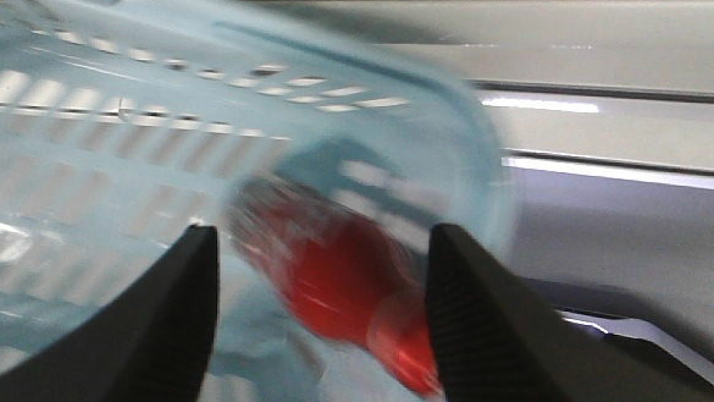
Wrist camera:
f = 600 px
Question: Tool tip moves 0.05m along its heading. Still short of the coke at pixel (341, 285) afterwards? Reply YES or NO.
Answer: YES

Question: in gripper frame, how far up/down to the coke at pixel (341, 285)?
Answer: 64mm down

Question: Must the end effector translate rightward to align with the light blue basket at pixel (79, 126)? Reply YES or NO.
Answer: NO

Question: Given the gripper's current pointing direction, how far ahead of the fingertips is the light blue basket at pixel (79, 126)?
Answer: 214mm

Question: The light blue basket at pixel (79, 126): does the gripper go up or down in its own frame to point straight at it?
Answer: down

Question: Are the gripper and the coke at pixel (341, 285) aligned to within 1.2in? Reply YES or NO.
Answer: NO

